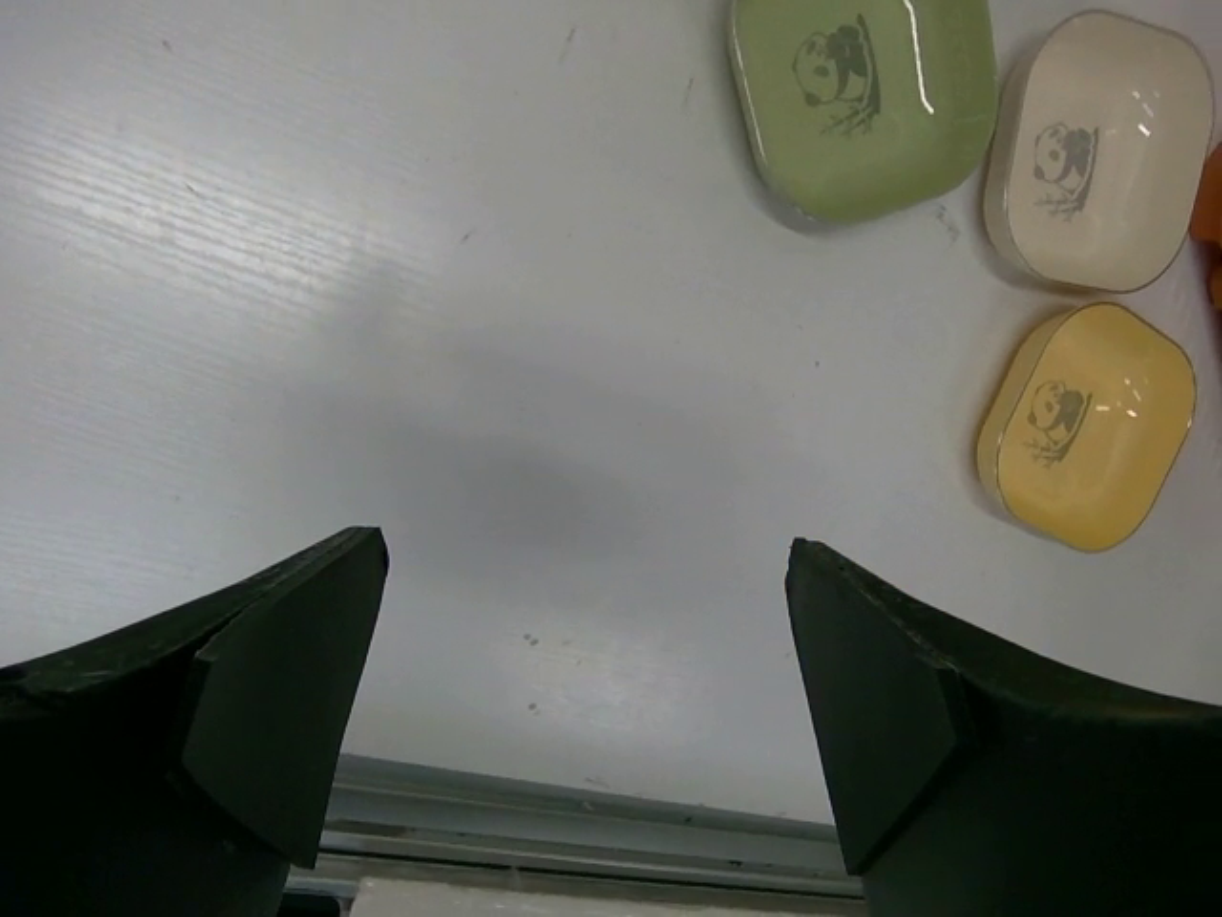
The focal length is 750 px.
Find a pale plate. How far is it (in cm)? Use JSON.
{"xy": [1098, 125], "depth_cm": 45.2}
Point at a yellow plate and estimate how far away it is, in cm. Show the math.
Pixel: (1089, 426)
Edges: (1034, 530), (1140, 318)
Span in the image = √((1140 − 1034)² + (530 − 318)²) = 237 px
Actual span ≈ 14.5 cm
Distance = focal length × actual span / span in the image = 750 × 14.5 / 237 = 45.9 cm
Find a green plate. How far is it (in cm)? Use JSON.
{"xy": [863, 86], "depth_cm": 40.0}
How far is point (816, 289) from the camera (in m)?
0.42
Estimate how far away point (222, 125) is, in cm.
31.6
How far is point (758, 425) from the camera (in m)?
0.42
